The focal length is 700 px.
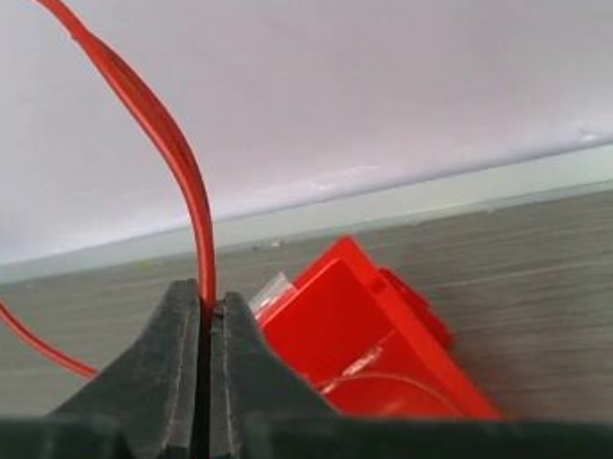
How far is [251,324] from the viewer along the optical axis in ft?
0.397

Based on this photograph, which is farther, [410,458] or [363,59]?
[363,59]

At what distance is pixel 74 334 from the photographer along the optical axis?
1.784 ft

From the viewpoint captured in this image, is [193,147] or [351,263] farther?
[193,147]

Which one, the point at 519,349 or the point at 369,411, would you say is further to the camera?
the point at 369,411

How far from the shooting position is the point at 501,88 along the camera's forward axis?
35.8cm

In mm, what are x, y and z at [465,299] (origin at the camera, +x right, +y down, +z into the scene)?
(81, 36, 377)

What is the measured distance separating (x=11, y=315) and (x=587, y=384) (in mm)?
481

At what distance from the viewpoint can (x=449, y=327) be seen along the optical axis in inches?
14.78

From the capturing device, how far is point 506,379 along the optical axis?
34.7 centimetres

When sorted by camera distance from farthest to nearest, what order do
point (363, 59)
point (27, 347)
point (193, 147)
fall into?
point (27, 347) > point (193, 147) > point (363, 59)

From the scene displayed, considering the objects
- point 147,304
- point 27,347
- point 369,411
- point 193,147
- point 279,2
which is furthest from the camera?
point 27,347

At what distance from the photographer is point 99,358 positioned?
524mm

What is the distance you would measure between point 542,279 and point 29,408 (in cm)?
40.1

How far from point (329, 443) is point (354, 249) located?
293mm

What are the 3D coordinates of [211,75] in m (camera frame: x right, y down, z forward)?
(-0.051, -0.082, 0.370)

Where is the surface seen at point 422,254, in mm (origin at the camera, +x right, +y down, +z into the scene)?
(64, 14, 403)

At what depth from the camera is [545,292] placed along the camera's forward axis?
1.172ft

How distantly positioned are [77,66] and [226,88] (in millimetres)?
83

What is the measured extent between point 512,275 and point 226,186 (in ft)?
0.647

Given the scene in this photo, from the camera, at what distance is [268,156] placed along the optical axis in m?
0.437

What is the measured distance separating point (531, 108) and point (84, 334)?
0.363 metres

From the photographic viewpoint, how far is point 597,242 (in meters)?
0.354
